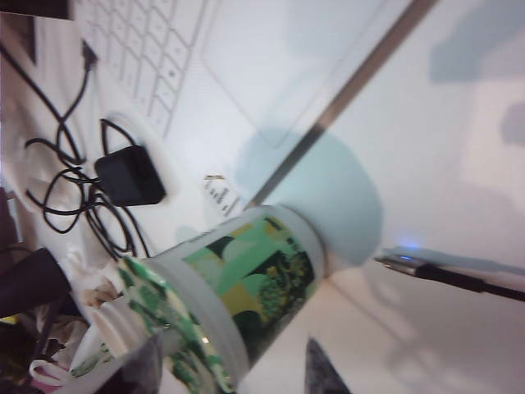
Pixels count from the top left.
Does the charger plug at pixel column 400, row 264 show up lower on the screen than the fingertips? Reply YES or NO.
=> NO.
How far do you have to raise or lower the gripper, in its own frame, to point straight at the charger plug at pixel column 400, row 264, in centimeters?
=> Down 4.0cm.
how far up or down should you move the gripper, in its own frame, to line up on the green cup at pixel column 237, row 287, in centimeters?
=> Down 4.6cm.
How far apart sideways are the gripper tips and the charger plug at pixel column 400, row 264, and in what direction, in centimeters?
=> Right 7.1cm.
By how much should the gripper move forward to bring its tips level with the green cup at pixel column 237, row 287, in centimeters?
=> Approx. 6.4cm.
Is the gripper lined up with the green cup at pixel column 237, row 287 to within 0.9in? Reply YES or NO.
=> NO.
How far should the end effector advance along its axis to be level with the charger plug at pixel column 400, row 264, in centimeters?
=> Approx. 7.5cm.
